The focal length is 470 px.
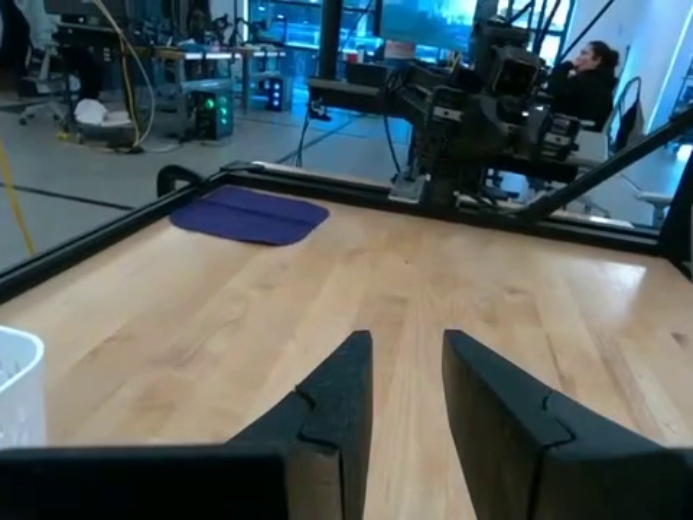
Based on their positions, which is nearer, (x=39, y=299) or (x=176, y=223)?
(x=39, y=299)

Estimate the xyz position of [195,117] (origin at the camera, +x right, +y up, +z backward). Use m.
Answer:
(-1.535, 1.449, -4.817)

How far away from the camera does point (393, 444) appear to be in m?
0.311

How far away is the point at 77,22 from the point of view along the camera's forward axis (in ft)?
13.434

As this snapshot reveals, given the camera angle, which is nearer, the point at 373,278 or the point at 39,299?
the point at 39,299

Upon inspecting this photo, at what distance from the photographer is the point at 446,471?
0.294 meters

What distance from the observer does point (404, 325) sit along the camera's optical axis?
44.8cm

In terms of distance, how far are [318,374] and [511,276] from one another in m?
0.536

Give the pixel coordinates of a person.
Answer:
(589,72)

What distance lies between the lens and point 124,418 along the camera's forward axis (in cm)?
31.1

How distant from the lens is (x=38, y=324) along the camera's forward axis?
0.396m

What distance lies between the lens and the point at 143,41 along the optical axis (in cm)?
439.7

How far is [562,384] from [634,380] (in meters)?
0.073

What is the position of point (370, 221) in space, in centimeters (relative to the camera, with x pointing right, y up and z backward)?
(3.6, 5.7, -70.5)

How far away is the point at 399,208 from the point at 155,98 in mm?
4654

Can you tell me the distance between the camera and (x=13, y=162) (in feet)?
11.975

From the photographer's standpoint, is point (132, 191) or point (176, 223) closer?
point (176, 223)

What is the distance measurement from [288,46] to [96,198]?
2733 mm
